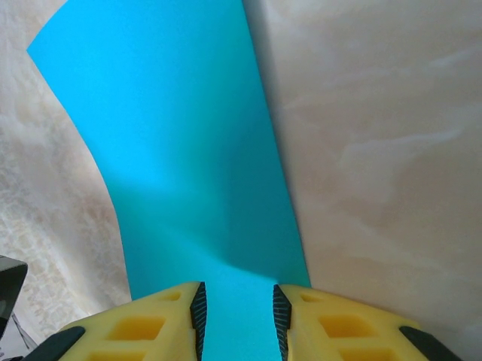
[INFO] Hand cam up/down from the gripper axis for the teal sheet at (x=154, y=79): up
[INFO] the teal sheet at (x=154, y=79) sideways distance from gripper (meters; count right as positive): -0.028
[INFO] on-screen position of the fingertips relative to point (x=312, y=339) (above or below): above
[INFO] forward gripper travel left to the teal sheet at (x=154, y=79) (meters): 0.030
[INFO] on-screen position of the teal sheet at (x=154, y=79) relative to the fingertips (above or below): above
